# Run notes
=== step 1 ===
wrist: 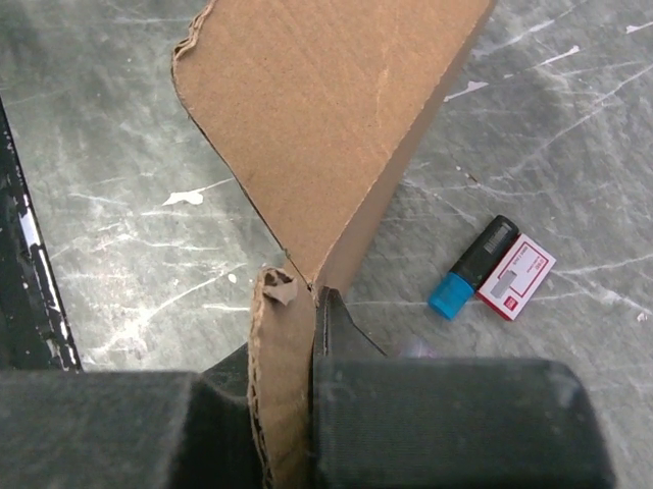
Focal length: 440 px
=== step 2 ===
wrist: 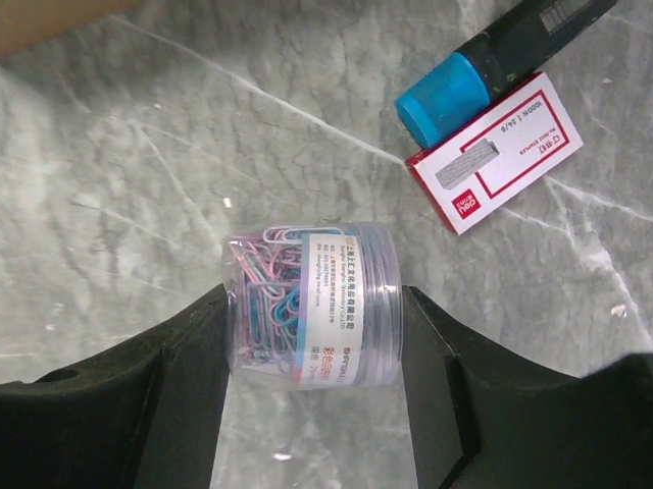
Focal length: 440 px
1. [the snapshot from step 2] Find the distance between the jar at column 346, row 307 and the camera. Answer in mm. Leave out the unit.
137
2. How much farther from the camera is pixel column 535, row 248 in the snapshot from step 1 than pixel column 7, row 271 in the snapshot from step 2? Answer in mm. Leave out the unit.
188
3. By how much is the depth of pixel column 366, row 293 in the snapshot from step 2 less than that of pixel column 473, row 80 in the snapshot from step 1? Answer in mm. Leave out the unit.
295
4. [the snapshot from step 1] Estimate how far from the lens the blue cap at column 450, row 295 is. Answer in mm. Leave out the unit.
366
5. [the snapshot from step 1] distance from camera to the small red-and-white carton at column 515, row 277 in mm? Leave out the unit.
371
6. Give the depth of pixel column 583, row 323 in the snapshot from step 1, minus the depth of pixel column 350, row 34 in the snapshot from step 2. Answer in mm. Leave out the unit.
195
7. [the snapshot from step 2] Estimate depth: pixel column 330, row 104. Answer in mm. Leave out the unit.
190
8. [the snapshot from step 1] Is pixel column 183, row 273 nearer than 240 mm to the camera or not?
Nope.
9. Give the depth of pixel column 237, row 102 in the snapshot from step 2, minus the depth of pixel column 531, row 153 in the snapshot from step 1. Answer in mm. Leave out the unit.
-231
